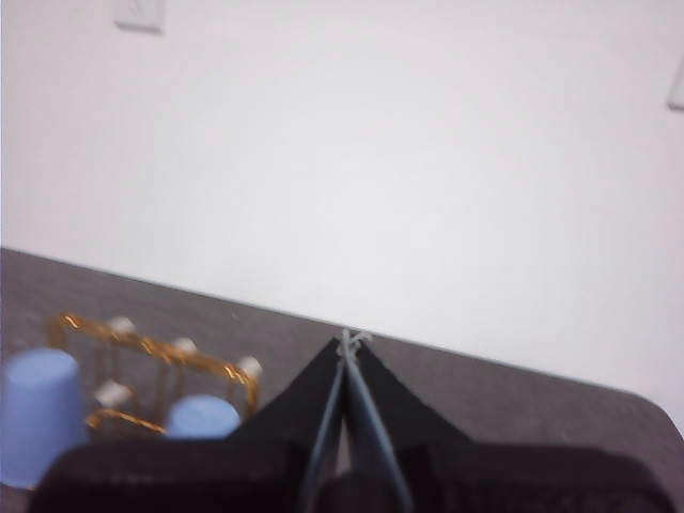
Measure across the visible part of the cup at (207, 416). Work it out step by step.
Real span ≈ 5.9 cm
Edge pixels: (168, 416), (238, 416)
Span in the image = 238 - 168 = 70 px
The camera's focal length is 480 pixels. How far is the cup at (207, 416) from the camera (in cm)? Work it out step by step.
Distance from the camera = focal length · real span / span in the image = 480 · 5.9 / 70 = 40.5 cm
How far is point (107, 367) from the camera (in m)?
0.695
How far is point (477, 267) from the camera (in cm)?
82.3
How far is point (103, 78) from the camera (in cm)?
84.1
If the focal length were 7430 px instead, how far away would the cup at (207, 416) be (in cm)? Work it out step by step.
Distance from the camera = focal length · real span / span in the image = 7430 · 5.9 / 70 = 626.2 cm
